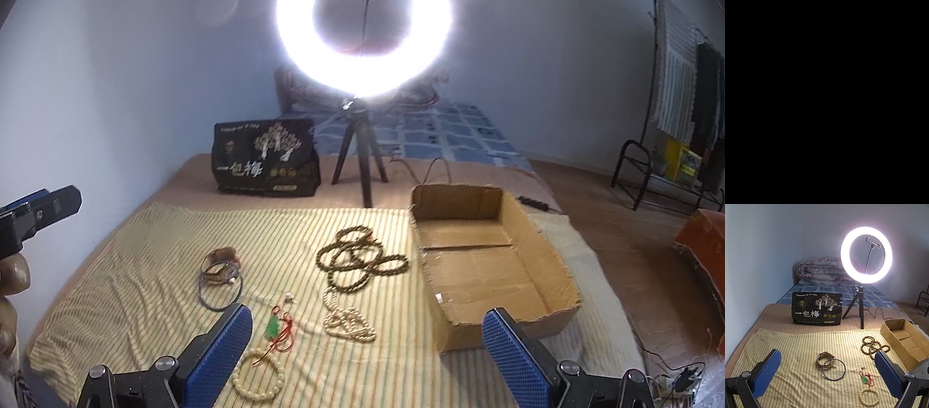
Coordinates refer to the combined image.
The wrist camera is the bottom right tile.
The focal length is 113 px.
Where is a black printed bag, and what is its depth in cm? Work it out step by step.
Position in the image: (816, 310)
Opposite edges: (791, 307), (842, 309)
Apparent span = √((842 - 791)² + (309 - 307)²) = 51 px
Real span ≈ 23.7 cm
Distance = focal length · real span / apparent span = 113 · 23.7 / 51 = 52.5 cm
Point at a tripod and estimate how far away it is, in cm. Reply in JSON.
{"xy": [861, 308], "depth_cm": 52.2}
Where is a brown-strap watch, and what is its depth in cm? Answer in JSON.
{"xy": [825, 359], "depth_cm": 36.4}
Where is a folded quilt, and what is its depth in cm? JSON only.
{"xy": [821, 271], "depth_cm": 117.9}
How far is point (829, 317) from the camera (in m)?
0.526
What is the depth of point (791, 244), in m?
0.937
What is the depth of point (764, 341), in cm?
40.7
